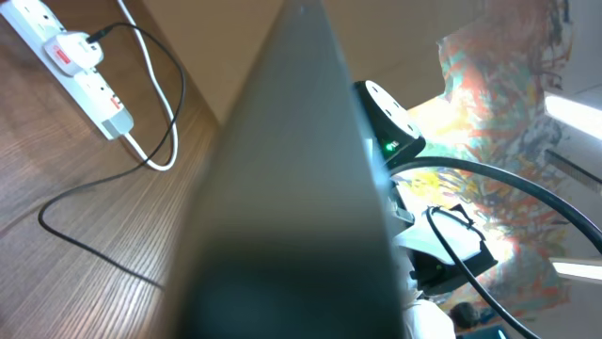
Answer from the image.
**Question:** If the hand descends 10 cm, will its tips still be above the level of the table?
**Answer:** yes

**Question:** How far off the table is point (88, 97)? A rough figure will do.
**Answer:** Its height is 2 cm.

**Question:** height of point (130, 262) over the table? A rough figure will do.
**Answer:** Its height is 0 cm.

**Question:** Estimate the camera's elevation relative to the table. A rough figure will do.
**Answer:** The camera is at 34 cm.

